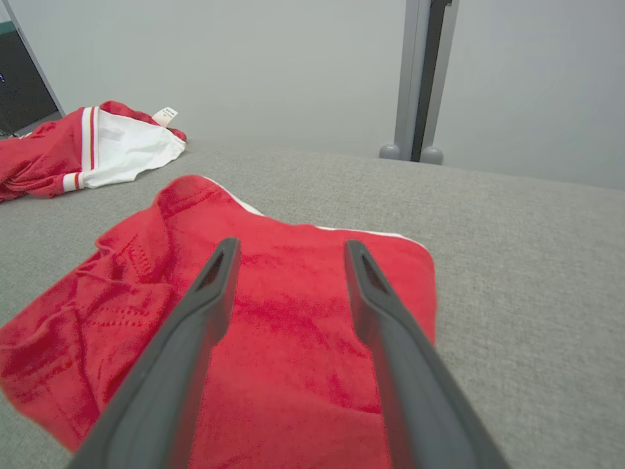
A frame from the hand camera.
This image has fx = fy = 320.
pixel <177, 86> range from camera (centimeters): 73.5
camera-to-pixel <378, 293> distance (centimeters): 8.4
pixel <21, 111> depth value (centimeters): 163.6
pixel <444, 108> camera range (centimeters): 56.7
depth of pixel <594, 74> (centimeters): 45.8
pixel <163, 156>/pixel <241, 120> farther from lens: pixel <241, 120>
